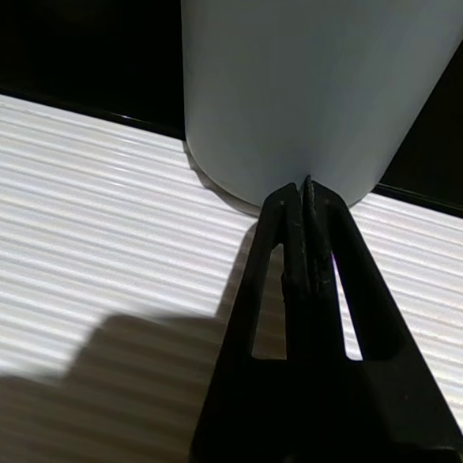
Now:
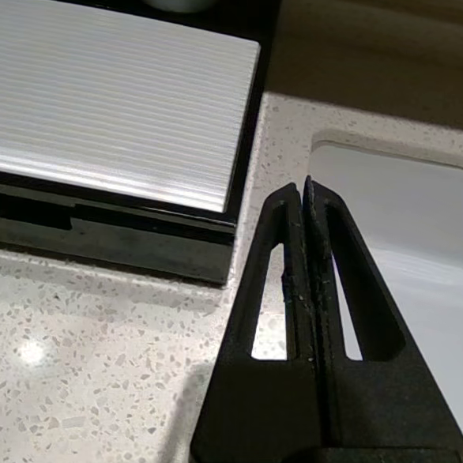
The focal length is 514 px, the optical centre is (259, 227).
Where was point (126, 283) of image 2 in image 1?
out of view
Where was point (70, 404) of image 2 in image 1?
out of view
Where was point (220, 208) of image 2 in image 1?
out of view
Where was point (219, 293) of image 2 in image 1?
out of view
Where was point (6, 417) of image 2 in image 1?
out of view
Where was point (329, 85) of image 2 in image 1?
out of view
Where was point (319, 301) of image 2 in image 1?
on the gripper
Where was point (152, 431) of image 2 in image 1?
out of view
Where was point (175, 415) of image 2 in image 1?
out of view
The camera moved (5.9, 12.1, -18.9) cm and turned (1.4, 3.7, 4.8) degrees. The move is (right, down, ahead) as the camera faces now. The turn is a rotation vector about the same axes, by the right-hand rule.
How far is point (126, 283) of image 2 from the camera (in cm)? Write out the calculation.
Match in image 1: out of view, so can't triangulate
Estimated depth ≈ 30.4 cm
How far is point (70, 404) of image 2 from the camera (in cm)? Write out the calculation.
Match in image 1: out of view, so can't triangulate
Estimated depth ≈ 26.3 cm
